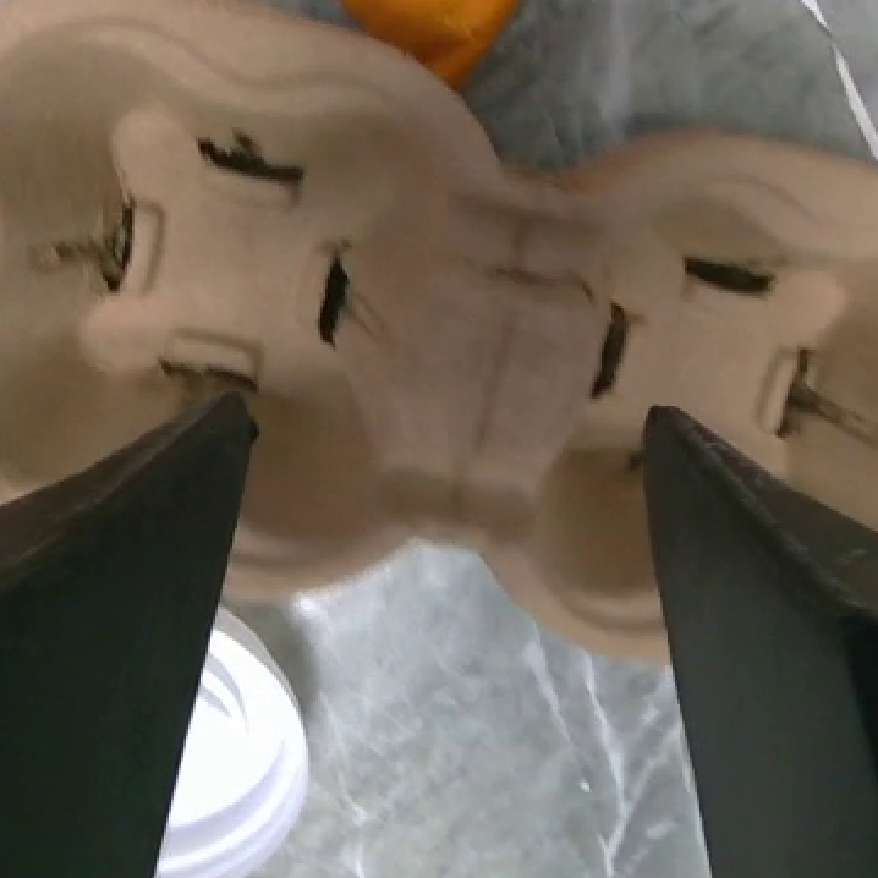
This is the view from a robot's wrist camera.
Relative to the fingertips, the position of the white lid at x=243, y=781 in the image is lower.
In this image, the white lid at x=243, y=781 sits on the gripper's left.
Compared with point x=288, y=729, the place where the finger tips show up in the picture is higher.
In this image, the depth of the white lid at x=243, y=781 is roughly 26 centimeters.
